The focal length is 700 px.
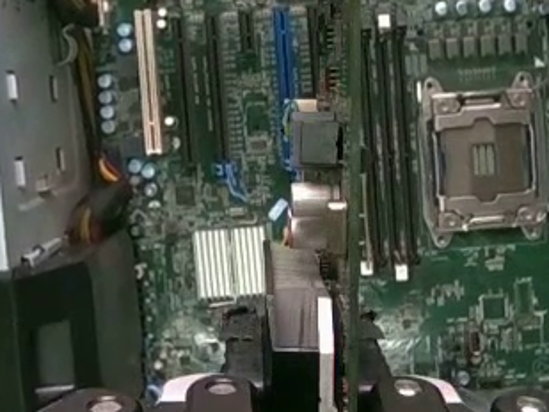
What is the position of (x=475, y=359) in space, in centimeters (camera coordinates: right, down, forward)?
(12.3, 9.3, 44.2)

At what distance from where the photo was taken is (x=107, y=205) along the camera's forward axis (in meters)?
0.365

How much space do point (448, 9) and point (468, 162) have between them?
93mm

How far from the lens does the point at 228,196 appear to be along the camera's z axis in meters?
0.428

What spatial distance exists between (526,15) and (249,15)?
0.548 ft

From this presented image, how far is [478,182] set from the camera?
0.426 metres

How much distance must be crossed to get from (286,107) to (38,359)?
0.665 ft

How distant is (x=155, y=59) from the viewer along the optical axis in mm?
406

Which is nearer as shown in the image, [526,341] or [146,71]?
[146,71]

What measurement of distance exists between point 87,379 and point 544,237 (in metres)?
0.280

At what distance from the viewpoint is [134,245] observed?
16.99 inches

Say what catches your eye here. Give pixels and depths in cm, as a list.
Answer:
- CPU socket (478, 157): 42.4 cm

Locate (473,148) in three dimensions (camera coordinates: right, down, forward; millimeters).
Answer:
(120, -35, 424)

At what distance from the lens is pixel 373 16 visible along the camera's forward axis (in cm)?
40.8

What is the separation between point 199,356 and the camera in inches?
17.39

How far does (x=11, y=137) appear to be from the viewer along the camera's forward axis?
0.300m

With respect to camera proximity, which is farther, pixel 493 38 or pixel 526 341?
pixel 526 341

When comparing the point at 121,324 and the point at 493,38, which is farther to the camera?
the point at 493,38
